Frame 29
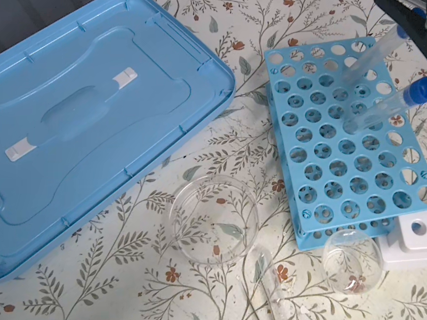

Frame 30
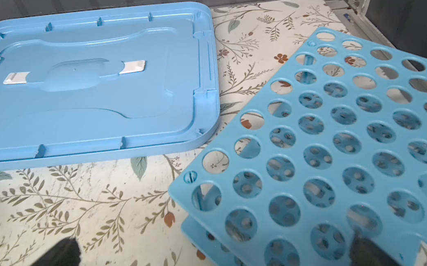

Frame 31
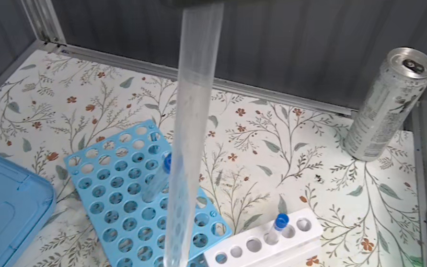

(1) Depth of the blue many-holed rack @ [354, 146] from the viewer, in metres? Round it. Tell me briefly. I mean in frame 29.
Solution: 0.30 m from the camera.
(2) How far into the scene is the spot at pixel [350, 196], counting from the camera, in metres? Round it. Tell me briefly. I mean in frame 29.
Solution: Depth: 0.27 m.
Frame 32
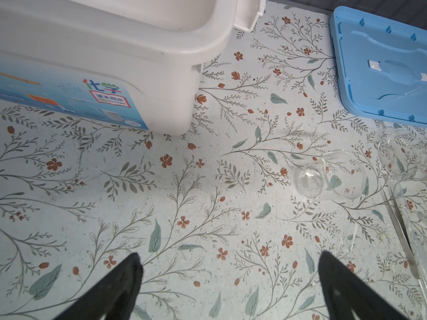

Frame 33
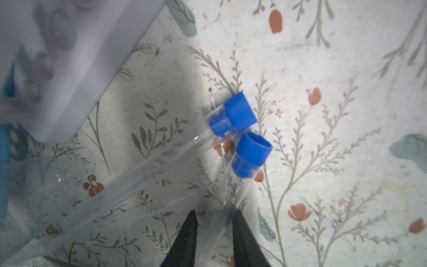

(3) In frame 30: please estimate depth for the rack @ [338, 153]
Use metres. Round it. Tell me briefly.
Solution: Somewhere near 0.17 m.
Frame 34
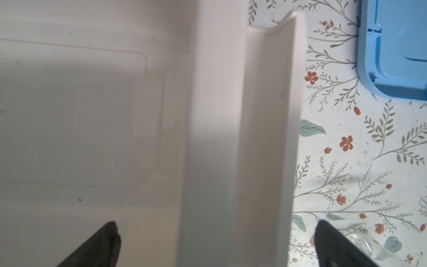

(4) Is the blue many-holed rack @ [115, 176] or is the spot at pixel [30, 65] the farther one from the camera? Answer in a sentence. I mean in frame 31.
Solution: The spot at pixel [30, 65] is further away.
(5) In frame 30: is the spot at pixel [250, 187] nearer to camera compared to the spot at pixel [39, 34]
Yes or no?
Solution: Yes
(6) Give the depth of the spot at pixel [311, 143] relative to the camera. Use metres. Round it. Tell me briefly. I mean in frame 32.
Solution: Estimated at 0.29 m.
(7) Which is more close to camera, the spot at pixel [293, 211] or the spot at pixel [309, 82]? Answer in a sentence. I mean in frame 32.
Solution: It looks like the spot at pixel [293, 211] is nearer.
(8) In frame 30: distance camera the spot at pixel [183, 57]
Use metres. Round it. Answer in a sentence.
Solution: The depth is 0.33 m.
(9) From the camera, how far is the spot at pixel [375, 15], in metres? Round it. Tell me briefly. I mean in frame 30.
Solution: Somewhere near 0.42 m.
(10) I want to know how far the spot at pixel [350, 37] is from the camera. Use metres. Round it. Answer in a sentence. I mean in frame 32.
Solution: The spot at pixel [350, 37] sits about 0.36 m away.
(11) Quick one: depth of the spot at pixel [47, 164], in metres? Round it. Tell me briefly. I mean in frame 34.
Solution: Roughly 0.22 m from the viewpoint.
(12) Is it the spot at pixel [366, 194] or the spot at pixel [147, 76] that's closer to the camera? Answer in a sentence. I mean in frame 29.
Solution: The spot at pixel [366, 194] is closest.
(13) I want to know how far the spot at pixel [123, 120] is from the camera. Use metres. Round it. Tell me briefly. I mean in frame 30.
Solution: Approximately 0.27 m.
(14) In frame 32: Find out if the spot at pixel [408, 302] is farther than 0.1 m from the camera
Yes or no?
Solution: Yes
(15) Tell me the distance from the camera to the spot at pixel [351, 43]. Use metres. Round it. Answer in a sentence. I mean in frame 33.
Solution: The camera is 0.06 m from the spot at pixel [351, 43].
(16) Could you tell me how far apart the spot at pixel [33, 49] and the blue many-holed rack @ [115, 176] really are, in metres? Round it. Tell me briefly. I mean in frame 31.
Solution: 0.43 m or so.
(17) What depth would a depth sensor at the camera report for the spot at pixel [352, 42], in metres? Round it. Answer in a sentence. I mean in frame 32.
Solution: The depth is 0.36 m.
